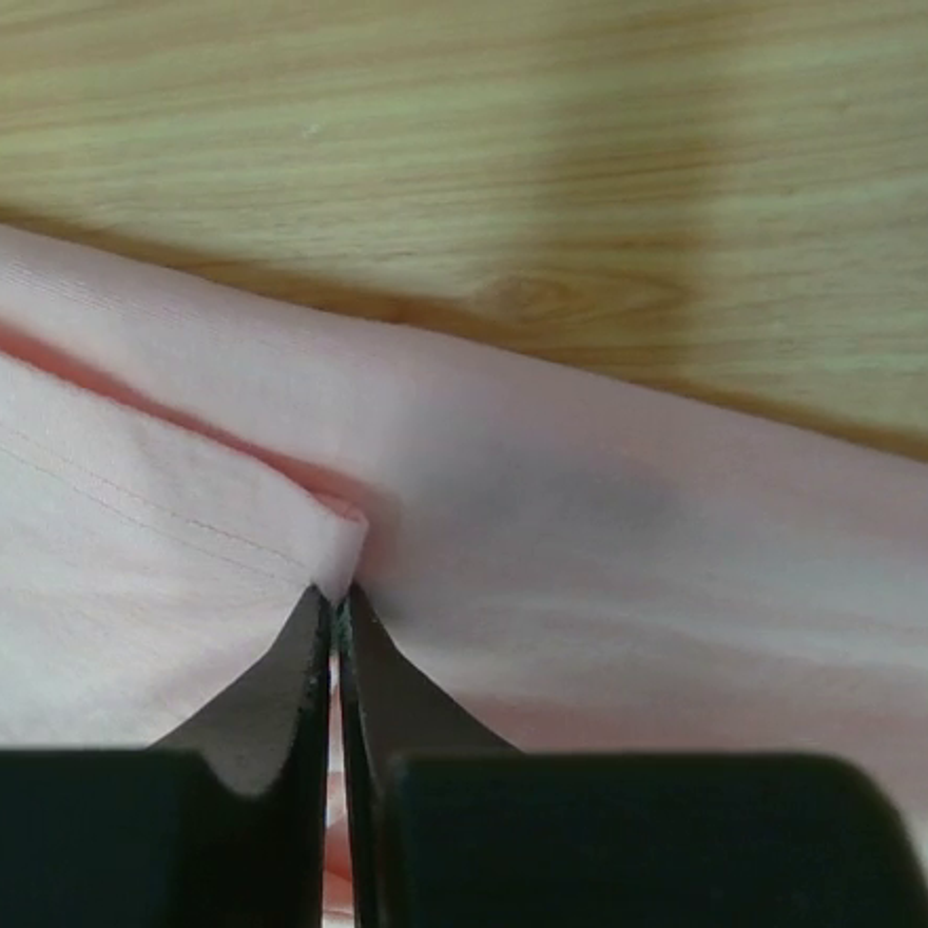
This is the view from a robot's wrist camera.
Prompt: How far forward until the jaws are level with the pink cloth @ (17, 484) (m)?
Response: about 0.024m

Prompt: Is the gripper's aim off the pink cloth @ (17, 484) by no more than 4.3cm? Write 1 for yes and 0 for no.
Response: 0

